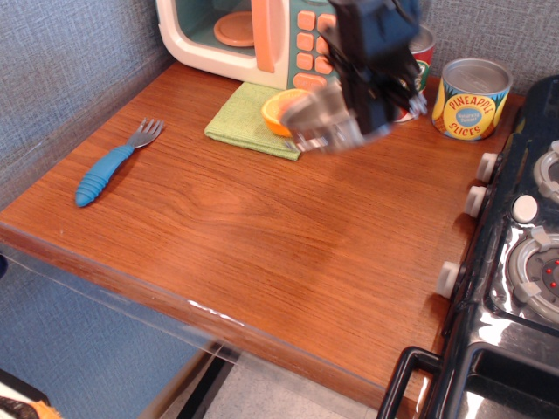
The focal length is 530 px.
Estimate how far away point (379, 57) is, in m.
0.340
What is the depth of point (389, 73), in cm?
32.6
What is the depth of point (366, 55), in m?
0.336
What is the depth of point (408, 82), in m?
0.318
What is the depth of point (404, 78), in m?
0.318
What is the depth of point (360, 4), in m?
0.309
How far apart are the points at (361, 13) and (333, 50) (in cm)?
7.6
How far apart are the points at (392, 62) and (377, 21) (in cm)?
2.6
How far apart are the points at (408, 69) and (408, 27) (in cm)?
3.6
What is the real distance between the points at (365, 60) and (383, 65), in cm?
1.3
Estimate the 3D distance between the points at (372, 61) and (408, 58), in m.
0.022
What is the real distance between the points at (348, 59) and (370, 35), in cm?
2.7
